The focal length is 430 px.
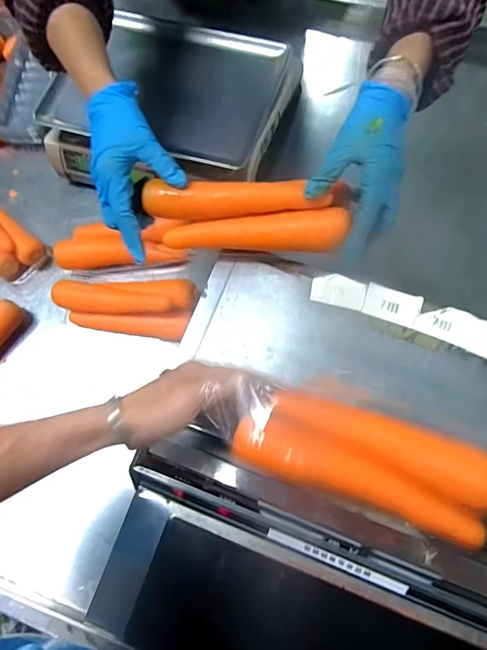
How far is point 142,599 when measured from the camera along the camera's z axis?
43.5 centimetres

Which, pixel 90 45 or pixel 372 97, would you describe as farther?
pixel 90 45

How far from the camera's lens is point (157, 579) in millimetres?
437

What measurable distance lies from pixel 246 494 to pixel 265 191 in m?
0.309

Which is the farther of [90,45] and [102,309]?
[102,309]

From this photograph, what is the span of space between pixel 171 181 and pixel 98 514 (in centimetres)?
68.2

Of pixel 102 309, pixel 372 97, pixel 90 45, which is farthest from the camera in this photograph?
pixel 102 309

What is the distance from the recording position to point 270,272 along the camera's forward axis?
489 mm

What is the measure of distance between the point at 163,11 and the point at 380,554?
994 mm

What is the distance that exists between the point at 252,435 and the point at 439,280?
444 millimetres

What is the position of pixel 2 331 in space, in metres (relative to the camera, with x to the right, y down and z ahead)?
(-0.354, 0.011, 0.641)

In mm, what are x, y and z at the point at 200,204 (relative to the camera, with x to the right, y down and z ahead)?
(-43, -119, 443)

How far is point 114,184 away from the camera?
43.7 cm

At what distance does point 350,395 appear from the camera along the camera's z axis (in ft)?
1.414

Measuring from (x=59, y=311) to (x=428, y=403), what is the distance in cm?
54.3

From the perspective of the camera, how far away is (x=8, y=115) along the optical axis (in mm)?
778

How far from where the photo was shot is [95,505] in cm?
84.5

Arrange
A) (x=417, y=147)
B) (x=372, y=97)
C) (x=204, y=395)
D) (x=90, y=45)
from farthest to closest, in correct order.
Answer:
(x=417, y=147)
(x=90, y=45)
(x=372, y=97)
(x=204, y=395)

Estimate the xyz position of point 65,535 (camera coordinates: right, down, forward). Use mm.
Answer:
(-340, 404, 812)

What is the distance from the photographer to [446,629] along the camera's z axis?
1.352ft

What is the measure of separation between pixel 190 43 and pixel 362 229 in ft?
1.627

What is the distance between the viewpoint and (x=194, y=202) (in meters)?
0.444

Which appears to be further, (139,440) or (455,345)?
(455,345)
